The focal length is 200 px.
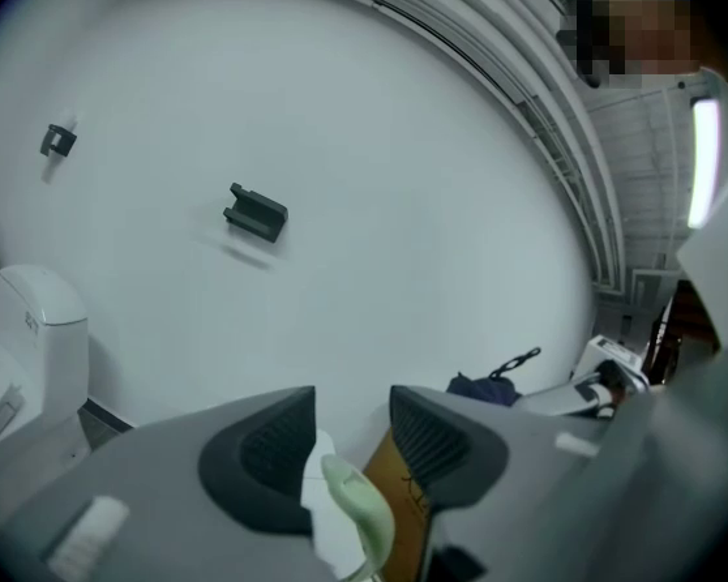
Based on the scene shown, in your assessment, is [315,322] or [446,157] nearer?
[315,322]

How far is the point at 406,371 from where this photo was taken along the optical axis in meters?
0.807

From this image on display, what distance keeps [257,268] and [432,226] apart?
2.246 ft

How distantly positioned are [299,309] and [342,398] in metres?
0.400

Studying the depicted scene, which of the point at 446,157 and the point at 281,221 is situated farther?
the point at 446,157

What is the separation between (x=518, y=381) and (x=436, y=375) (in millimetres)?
990

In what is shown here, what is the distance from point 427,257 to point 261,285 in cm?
63.0

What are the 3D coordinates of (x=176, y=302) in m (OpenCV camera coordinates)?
(-0.603, 0.037, 0.480)

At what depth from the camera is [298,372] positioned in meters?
0.648

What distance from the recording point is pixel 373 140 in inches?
25.63

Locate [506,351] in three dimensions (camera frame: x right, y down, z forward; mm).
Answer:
(914, 386, 1081)

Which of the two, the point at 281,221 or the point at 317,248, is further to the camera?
the point at 317,248

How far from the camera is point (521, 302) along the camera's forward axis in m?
1.099

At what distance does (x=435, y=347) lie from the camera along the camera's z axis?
84.4 centimetres

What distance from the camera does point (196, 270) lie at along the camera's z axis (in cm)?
49.8

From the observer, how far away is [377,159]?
2.181 feet

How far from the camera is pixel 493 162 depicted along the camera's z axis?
3.002ft

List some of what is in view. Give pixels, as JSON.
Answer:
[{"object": "toilet brush", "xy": [376, 516]}]
